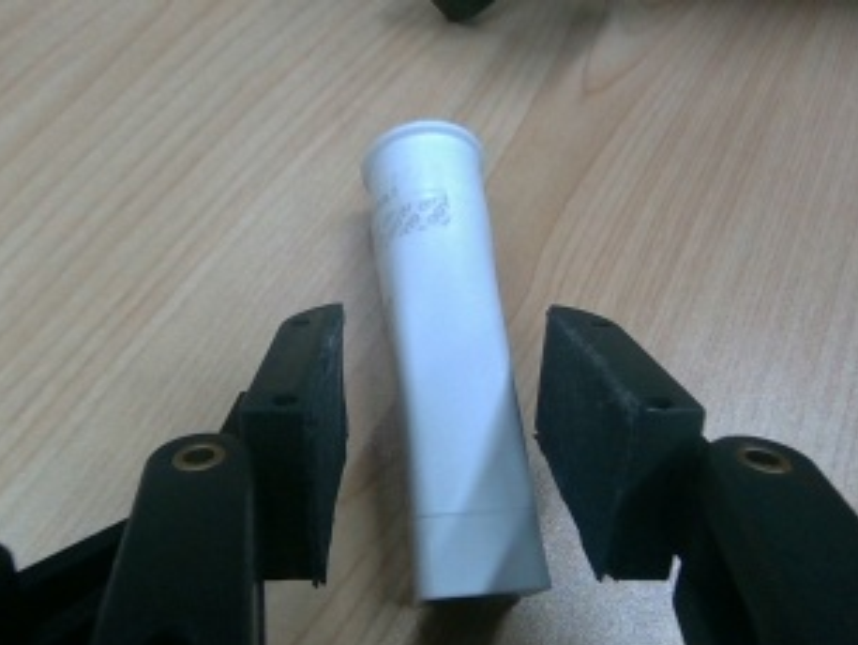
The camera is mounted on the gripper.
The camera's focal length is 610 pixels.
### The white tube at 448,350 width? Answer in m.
Approximately 0.017 m.

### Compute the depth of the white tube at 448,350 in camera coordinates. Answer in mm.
The camera is 93 mm from the white tube at 448,350.

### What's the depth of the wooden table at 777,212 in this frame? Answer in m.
Around 0.146 m.

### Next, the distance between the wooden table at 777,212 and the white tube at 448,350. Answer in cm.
The distance is about 10.5 cm.

